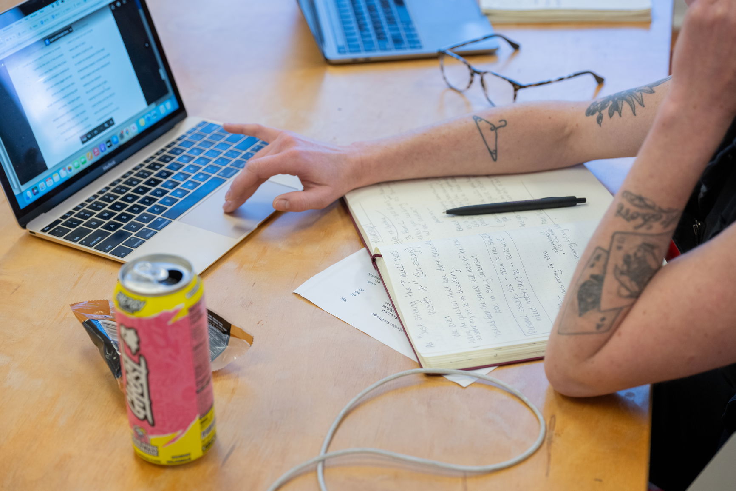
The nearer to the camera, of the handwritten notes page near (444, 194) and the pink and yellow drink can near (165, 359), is the pink and yellow drink can.
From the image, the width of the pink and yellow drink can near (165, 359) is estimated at 2.2 inches.
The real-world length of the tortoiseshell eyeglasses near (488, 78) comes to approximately 7.4 inches.
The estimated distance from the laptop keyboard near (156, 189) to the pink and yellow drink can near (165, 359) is 12.6 inches.
